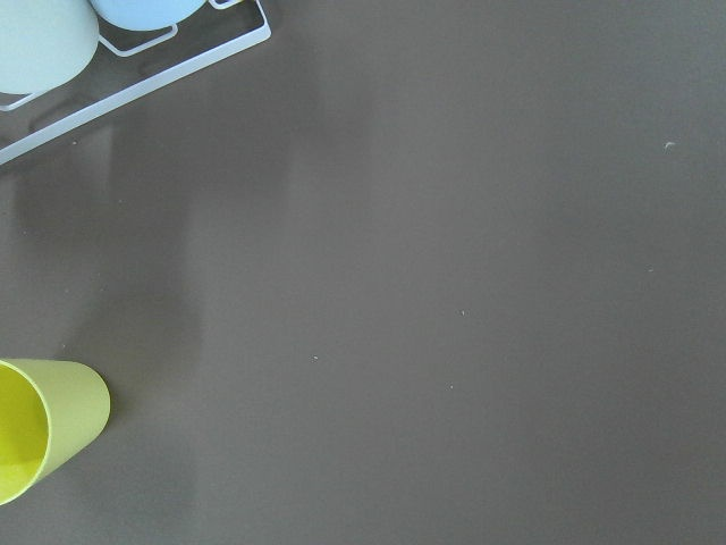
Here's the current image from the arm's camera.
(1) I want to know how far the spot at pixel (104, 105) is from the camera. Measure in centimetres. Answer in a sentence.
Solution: The z-distance from the camera to the spot at pixel (104, 105) is 35.6 cm.
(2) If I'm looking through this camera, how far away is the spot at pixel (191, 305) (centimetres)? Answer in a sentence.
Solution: The spot at pixel (191, 305) appears at a camera distance of 34.9 cm.
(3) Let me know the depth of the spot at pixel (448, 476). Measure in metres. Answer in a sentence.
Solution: The spot at pixel (448, 476) has a depth from the camera of 0.338 m.
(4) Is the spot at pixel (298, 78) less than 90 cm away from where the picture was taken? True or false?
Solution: True
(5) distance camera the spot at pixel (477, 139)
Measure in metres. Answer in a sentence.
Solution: The spot at pixel (477, 139) appears at a camera distance of 0.351 m.
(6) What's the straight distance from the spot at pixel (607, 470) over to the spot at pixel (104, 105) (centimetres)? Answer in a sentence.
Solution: Measured point to point, the spot at pixel (607, 470) and the spot at pixel (104, 105) are 40.8 cm apart.
